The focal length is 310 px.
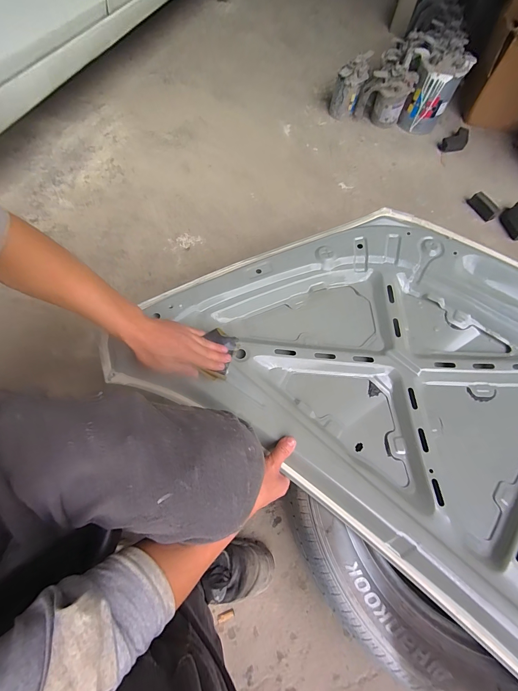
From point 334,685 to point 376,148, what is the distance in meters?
1.584

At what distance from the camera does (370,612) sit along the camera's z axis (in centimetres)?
41.4

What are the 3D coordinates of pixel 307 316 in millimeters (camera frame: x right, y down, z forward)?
(97, -58, 617)

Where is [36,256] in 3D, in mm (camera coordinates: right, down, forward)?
(-266, -106, 363)

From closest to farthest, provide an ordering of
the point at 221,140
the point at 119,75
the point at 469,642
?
the point at 469,642 < the point at 221,140 < the point at 119,75

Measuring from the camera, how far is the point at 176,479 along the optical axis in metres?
0.269

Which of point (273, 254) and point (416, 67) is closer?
point (273, 254)

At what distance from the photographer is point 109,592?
26.4cm

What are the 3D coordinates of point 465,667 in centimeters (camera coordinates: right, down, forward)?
(27.1, 42.3, 39.7)

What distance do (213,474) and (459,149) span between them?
1.557 meters

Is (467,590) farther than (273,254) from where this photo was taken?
No

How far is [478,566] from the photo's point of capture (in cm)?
43.7

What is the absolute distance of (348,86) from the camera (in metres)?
1.207

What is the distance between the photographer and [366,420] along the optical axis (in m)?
0.542

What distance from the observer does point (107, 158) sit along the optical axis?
1.107 m

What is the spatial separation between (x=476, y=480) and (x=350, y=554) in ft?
0.829

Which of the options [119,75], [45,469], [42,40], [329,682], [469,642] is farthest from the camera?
[119,75]

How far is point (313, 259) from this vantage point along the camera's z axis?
2.077 ft

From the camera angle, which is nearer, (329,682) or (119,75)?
(329,682)

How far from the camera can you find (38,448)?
11.48 inches

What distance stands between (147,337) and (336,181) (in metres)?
1.007

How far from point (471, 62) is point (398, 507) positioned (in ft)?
5.013

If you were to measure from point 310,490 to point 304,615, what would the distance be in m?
0.303
